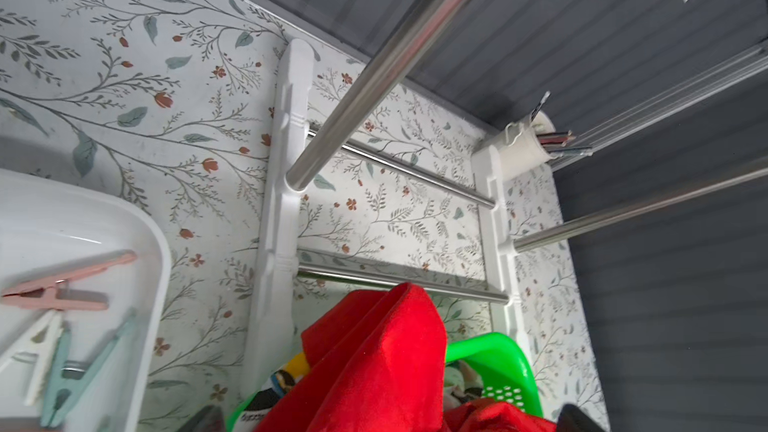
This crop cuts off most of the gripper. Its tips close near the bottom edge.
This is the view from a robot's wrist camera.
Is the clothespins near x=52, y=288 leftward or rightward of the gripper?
Left.
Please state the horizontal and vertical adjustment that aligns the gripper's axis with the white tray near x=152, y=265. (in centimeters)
Left: 18.8 centimeters and down: 5.6 centimeters.
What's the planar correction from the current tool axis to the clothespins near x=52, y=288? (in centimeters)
Left: 24.2 centimeters and down: 5.6 centimeters.
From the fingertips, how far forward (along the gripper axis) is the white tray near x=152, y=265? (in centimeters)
16.6 centimeters.
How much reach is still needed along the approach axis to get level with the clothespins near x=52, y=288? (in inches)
5.4 inches.
